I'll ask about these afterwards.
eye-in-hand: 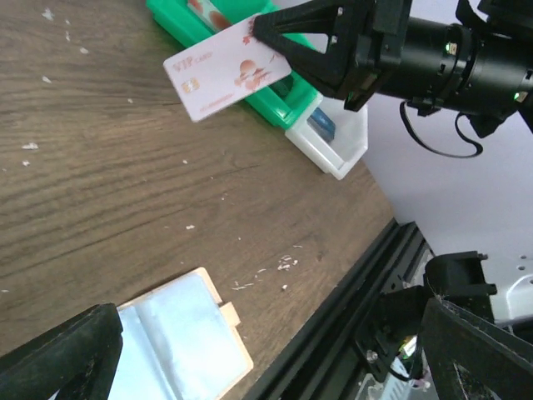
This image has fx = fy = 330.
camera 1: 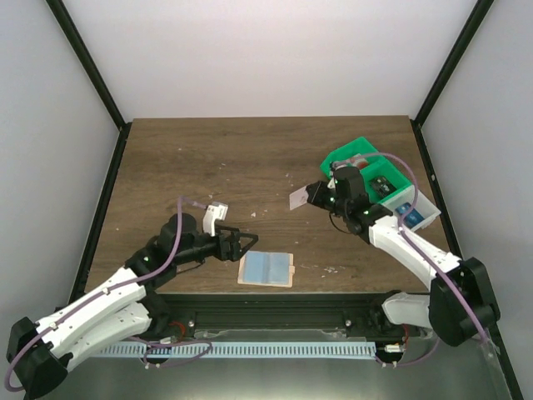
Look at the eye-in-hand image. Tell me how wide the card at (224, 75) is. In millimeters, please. My estimate is 53 millimeters.
